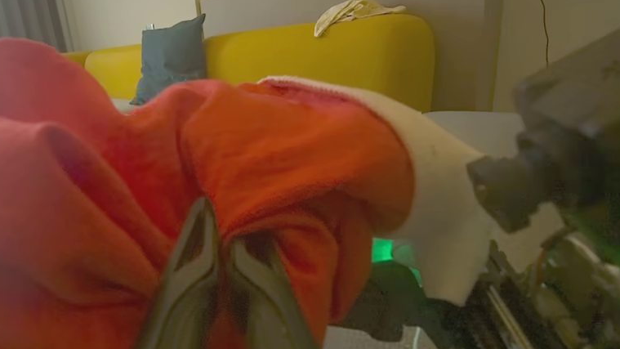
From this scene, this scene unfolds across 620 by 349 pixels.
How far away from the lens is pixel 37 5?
2768 mm

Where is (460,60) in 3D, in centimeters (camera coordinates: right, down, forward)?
(50.7, -39.5, 146.2)

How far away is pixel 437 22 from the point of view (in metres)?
1.449

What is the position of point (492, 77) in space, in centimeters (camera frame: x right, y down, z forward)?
(66.3, -36.0, 158.6)

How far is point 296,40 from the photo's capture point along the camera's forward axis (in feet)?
4.848

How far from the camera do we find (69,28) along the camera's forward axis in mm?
2848

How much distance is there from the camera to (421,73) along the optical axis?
1.436 metres

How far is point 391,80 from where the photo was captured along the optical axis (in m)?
1.357

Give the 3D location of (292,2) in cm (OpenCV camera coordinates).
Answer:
(-7.1, -71.6, 164.4)

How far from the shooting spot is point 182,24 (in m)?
1.701

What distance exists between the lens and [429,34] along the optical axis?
56.04 inches

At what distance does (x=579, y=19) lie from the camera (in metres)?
1.420
